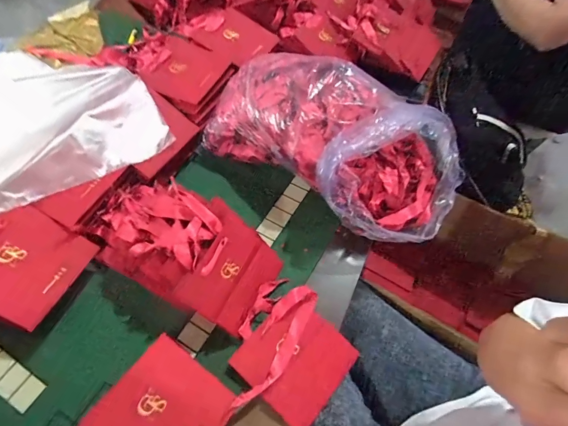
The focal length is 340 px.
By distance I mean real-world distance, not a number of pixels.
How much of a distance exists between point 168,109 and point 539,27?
0.828 m

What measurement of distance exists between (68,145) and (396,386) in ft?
2.154

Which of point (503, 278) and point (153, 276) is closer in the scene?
point (153, 276)

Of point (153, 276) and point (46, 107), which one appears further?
point (46, 107)

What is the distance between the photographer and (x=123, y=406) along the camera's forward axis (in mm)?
422

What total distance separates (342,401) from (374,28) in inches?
29.64

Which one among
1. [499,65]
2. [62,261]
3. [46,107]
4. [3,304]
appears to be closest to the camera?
[3,304]

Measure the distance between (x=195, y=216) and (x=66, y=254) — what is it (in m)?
0.208

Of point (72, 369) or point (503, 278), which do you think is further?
point (503, 278)

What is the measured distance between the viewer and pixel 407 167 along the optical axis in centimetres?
57.8

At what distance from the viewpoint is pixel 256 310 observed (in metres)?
0.525

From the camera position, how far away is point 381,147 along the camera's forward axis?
543mm

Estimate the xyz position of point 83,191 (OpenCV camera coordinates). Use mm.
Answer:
(-318, -34, 544)

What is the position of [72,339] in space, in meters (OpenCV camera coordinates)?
(-0.315, 0.188, 0.510)

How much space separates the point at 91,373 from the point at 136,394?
0.106 meters

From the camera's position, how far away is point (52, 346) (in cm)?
50.3

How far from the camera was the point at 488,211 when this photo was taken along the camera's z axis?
777 millimetres

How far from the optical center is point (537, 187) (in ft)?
4.190

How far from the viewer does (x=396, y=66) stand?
78.8 cm

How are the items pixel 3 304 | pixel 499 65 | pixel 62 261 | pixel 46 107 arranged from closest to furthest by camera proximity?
pixel 3 304 → pixel 62 261 → pixel 46 107 → pixel 499 65

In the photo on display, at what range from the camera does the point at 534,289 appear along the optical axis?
84.2 centimetres

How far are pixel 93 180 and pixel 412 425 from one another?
2.064ft

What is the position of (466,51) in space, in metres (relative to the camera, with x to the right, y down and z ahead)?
(0.416, -0.370, 0.784)
